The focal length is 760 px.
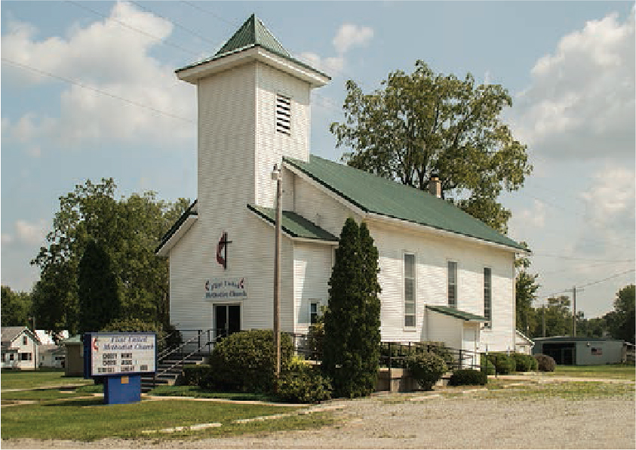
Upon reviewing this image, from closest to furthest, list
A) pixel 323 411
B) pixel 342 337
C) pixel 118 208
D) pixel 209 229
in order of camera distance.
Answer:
pixel 323 411
pixel 342 337
pixel 209 229
pixel 118 208

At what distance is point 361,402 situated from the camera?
2200cm

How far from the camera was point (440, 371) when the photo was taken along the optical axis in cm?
2708

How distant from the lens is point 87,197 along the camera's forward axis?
63062 mm

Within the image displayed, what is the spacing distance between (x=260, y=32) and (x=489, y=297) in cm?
1904

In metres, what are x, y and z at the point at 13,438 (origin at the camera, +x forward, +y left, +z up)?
(14.43, 5.77, -4.04)

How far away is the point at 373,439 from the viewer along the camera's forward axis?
14.3 meters

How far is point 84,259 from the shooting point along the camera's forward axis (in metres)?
30.3

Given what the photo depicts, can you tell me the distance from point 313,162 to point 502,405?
53.4 feet

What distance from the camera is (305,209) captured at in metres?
32.0

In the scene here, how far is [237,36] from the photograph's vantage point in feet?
110

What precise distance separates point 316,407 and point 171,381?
7353 millimetres

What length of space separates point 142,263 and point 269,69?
36210 millimetres

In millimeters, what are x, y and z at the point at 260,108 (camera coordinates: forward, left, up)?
(31125, 2346, 4770)

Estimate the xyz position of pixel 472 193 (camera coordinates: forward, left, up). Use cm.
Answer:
(5519, -1122, 227)

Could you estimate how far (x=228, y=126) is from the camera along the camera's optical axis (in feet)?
104

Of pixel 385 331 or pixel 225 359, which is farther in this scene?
pixel 385 331

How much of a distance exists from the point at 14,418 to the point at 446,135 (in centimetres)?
4351

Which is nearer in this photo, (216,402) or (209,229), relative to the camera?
(216,402)

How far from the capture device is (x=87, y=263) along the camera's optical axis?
30281 mm

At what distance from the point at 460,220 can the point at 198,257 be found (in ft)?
54.7

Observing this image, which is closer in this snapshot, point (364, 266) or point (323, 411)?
point (323, 411)

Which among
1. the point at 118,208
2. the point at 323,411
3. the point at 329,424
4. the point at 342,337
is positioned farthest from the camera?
the point at 118,208
